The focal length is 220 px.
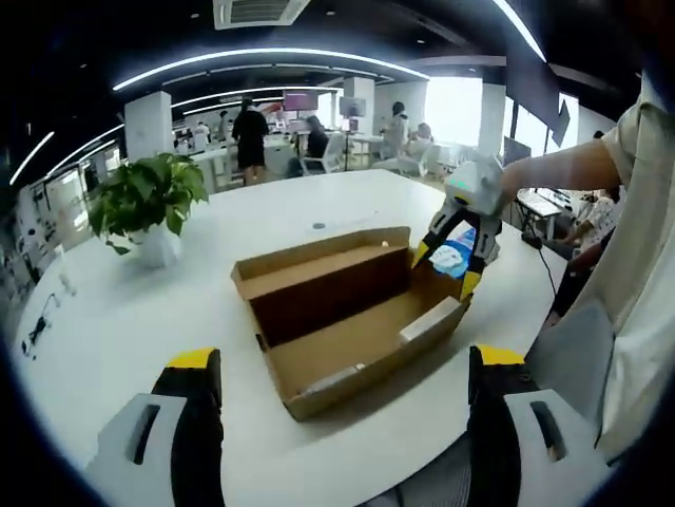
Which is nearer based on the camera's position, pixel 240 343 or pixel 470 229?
pixel 240 343

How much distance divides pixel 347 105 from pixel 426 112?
2839 millimetres

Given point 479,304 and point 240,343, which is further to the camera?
point 479,304

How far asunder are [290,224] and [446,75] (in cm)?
591.3

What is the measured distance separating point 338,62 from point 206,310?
19.289 feet

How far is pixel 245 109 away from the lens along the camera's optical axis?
82.31 inches

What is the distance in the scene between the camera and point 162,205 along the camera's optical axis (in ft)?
1.270

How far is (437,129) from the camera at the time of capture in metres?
4.684

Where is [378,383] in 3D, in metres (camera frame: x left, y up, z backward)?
(-0.044, -0.180, -0.263)

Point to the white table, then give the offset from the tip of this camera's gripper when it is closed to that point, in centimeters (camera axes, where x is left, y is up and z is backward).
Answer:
(159,317), offset (37.6, -8.4, -19.5)

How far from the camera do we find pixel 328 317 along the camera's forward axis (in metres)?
0.362

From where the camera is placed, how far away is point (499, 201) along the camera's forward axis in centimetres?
24.1

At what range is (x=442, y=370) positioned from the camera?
0.276 meters

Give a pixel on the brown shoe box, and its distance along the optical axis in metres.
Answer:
[348, 306], 0.378 metres

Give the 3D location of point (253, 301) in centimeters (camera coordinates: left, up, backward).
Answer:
(12.4, -6.7, -27.7)

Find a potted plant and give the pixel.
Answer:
[148, 207]

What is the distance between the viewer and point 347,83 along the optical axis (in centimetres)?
518.3

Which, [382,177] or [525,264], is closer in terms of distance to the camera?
[525,264]

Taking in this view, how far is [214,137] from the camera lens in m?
5.176

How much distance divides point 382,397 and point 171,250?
1.977ft
